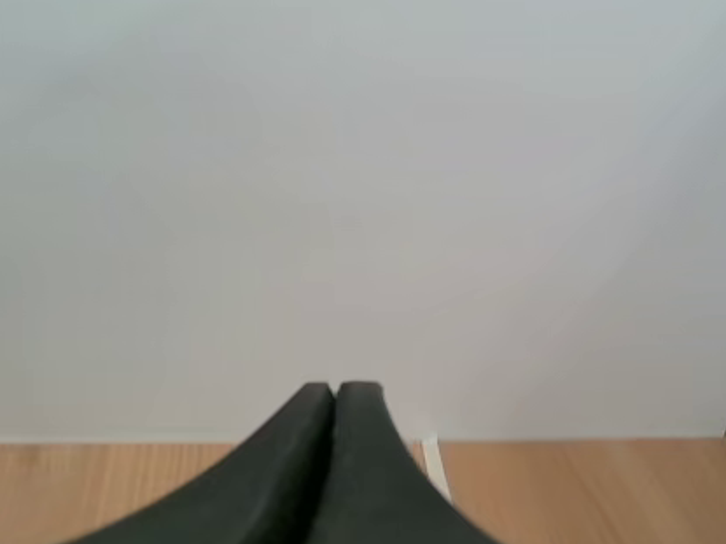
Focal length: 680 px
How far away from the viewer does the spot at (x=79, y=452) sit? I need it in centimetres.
Approximately 48.3 centimetres.
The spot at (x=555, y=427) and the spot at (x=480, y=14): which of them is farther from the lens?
The spot at (x=555, y=427).
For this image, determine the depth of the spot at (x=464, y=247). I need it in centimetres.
Approximately 44.0 centimetres.
